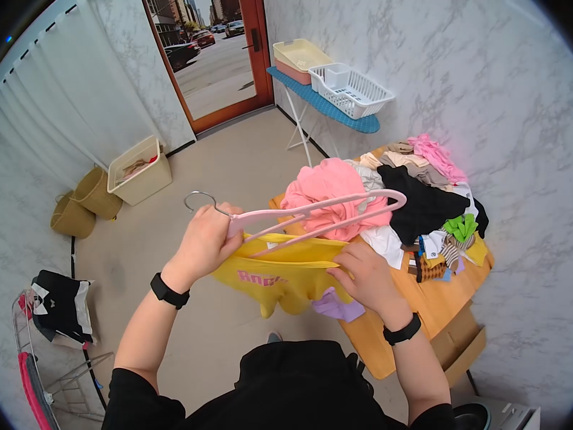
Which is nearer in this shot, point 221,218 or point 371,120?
point 221,218

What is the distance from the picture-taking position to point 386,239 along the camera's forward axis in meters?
0.693

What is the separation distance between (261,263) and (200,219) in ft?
0.426

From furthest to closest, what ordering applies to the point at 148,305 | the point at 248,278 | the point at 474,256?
the point at 474,256, the point at 248,278, the point at 148,305

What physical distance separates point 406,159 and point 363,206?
277mm

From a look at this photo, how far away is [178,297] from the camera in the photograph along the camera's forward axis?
28.5cm

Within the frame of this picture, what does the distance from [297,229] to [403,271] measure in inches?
15.81

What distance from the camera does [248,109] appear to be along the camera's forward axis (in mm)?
2108

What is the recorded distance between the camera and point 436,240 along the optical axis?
62.8 centimetres

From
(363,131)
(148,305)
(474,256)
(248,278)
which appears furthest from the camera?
(363,131)

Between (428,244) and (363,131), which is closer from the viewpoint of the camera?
(428,244)

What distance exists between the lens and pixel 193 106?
1799 millimetres

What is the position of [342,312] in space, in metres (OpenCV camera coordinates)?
(0.171, 0.293, 0.605)

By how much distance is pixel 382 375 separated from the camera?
51.7 cm

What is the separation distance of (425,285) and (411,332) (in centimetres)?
47.7

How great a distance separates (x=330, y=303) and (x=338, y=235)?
0.219 meters

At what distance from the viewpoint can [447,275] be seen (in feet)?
2.006

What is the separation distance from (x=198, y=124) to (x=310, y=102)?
1386mm

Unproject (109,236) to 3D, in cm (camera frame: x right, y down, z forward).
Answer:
(-170.7, 16.7, 160.7)

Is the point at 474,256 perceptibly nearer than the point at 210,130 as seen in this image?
Yes

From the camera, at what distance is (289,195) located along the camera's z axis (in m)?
0.759

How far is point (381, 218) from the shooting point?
0.696 meters

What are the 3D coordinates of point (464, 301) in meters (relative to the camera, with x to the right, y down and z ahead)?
(0.668, 0.307, 0.576)
